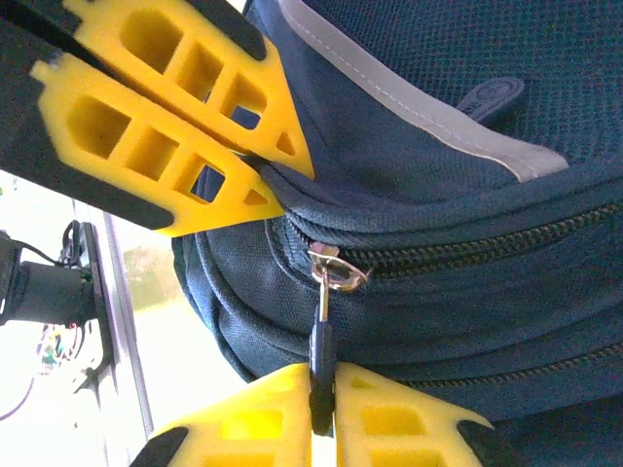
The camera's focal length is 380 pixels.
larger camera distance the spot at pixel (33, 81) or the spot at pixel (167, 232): spot at pixel (167, 232)
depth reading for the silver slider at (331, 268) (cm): 8.6
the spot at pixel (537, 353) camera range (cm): 8.9
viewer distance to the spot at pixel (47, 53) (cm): 6.9
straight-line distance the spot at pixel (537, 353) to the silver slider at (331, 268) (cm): 5.3
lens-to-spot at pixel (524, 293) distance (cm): 8.4
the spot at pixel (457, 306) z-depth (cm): 8.7
